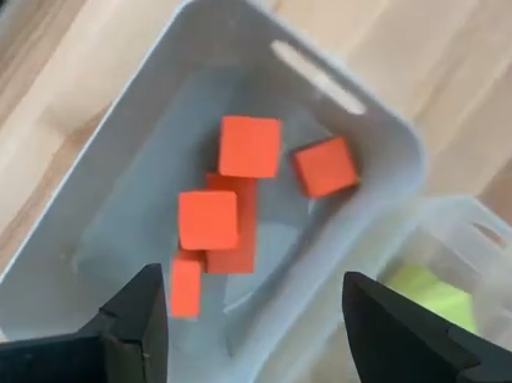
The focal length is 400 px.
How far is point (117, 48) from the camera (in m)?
0.25
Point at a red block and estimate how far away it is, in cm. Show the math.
Location: (251, 136)
Edges: (248, 177), (252, 117)
Size in pixels = √((252 - 248)² + (177 - 117)²) = 60 px
Actual size ≈ 3.1 cm
Depth = focal length · actual size / size in pixels = 400 · 3.1 / 60 = 20.7 cm
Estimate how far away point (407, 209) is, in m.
0.28
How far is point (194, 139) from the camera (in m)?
0.26
